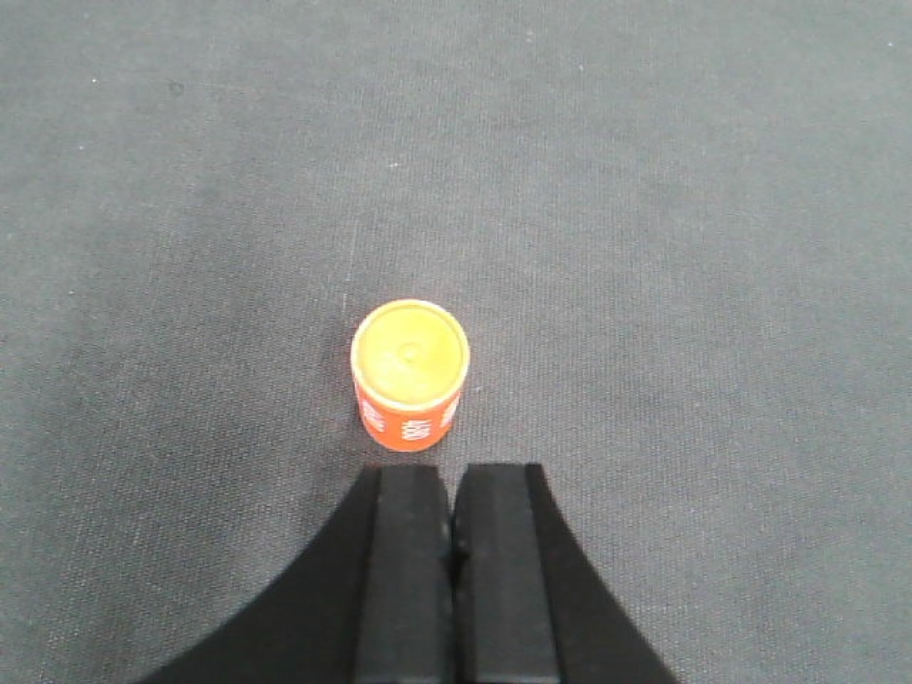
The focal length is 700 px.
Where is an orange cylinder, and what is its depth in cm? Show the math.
Location: (409, 348)
Opposite edges: (354, 375), (465, 375)
Size in the image = 465 − 354 = 111 px
Real size ≈ 4.2 cm
Depth = focal length × real size ÷ size in the image = 700 × 4.2 ÷ 111 = 26.5 cm
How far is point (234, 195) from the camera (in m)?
0.38
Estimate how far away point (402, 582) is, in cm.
8.5
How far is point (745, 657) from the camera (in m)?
0.30
